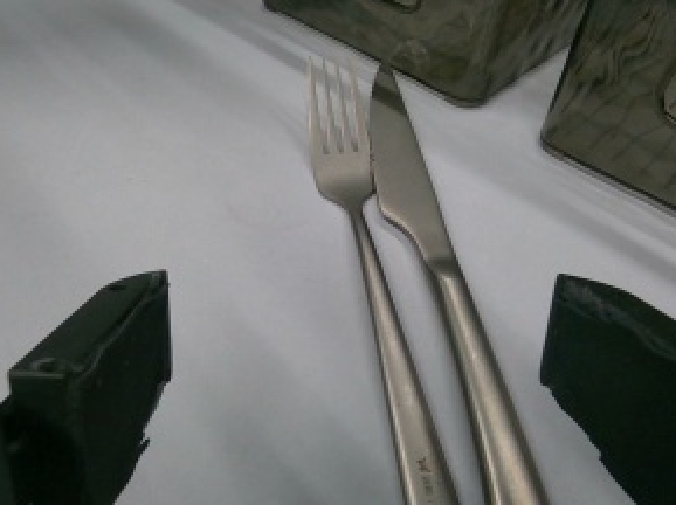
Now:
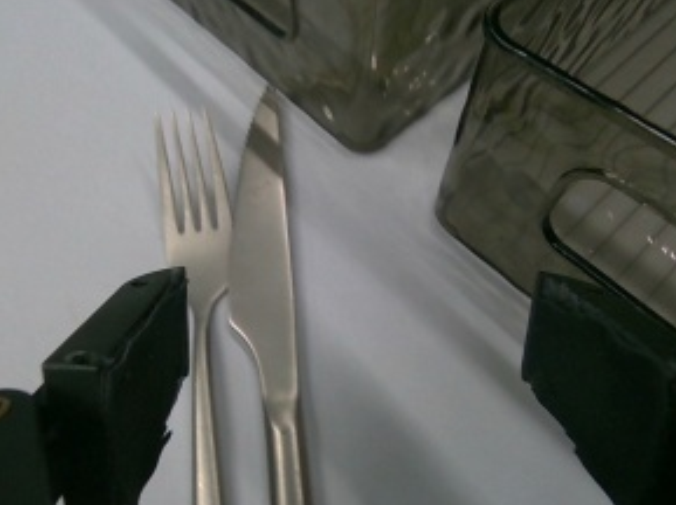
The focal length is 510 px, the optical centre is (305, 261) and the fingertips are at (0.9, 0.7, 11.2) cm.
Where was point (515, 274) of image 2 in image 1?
[626, 174]
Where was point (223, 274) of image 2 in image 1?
[367, 181]
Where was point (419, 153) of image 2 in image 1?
[518, 107]
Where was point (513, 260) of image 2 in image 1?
[623, 164]
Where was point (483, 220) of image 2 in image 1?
[590, 138]
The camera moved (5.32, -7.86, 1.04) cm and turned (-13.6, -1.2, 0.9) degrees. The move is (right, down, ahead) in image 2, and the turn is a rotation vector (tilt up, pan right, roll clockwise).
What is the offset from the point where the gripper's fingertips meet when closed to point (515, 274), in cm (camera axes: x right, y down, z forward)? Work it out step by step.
Match in image 1: (626, 174)
Lens distortion: small
Corrected for the turn = (626, 174) rotated by (13.6, 1.2, -0.9) degrees = (664, 33)
Shift in y = 33 - 274 = -241 px
Pixels from centre = 33 - 261 = -228 px
Depth = (focal length × move down - pixels from centre × move ahead) / shift = (510 × (-7.86) - (-228) × 1.04) / (-241) = (-4008.6 - (-237.12)) / (-241) = -3771.48 / (-241) = 15.6 cm
Right of the camera = (x - centre x) × depth / focal length = (515 - 305) × 15.6 / 510 = 6.4 cm
Down from the camera = (y - centre y) × depth / focal length = (274 - 261) × 15.6 / 510 = 0.4 cm
Offset = (right, down, depth) - fingertips = (6.4, 0.4, 15.6) - (0.9, 0.7, 11.2) = (5.5, -0.3, 4.4) cm
Between the fingers? no
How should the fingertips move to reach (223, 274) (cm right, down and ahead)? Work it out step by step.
Match in image 1: (367, 181)
Lens distortion: small
Corrected for the turn = (367, 181) rotated by (13.6, 1.2, -0.9) degrees = (380, 48)
Shift in y = 48 - 274 = -226 px
Pixels from centre = 48 - 261 = -213 px
Depth = (focal length × move down - pixels from centre × move ahead) / shift = (510 × (-7.86) - (-213) × 1.04) / (-226) = (-4008.6 - (-221.52)) / (-226) = -3787.08 / (-226) = 16.8 cm
Right of the camera = (x - centre x) × depth / focal length = (223 - 305) × 16.8 / 510 = -2.7 cm
Down from the camera = (y - centre y) × depth / focal length = (274 - 261) × 16.8 / 510 = 0.4 cm
Offset = (right, down, depth) - fingertips = (-2.7, 0.4, 16.8) - (0.9, 0.7, 11.2) = (-3.6, -0.3, 5.6) cm
Between the fingers? no
